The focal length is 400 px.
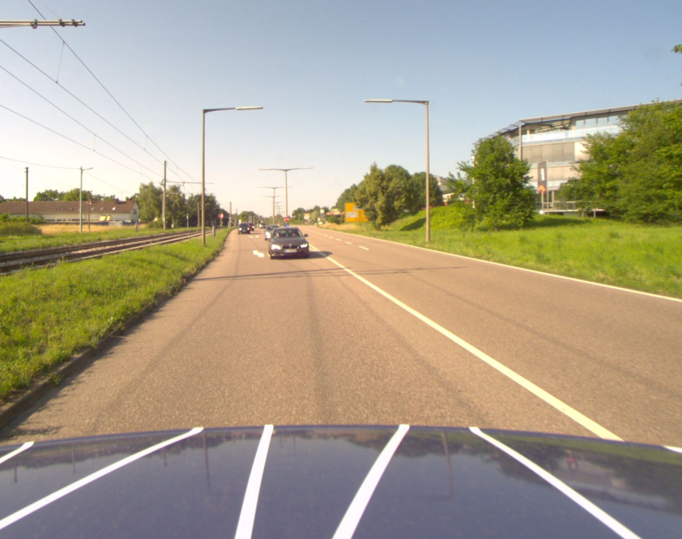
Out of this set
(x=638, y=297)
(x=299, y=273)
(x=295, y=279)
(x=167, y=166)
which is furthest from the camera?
(x=167, y=166)

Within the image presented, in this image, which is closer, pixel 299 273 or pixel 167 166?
pixel 299 273

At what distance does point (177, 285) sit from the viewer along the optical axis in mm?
9775

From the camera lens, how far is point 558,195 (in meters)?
65.2

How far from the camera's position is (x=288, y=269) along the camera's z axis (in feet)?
47.5

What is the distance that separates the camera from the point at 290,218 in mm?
53129

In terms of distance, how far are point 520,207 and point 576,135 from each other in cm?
2428

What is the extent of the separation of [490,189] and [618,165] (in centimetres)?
1628

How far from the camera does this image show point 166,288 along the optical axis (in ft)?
30.5

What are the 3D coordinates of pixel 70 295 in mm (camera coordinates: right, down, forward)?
(-4836, 498, 6486)

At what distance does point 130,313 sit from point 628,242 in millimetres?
19441

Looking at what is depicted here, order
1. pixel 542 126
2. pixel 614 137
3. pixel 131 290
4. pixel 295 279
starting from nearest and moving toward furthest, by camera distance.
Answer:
1. pixel 131 290
2. pixel 295 279
3. pixel 614 137
4. pixel 542 126

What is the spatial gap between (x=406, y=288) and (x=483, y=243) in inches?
539

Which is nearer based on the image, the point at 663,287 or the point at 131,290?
the point at 131,290

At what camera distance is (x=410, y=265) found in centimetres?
1526

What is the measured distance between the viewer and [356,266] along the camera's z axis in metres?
15.1

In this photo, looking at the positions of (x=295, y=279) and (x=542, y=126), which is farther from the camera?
(x=542, y=126)

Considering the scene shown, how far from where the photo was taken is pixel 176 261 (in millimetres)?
13854

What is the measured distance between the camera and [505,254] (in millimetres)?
17399

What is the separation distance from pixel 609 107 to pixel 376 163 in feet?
102

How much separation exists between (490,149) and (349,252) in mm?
27826

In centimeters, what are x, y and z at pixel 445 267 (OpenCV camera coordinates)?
(338, -13, 1459)

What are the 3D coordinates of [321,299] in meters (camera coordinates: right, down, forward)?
(-0.51, 0.63, 8.91)
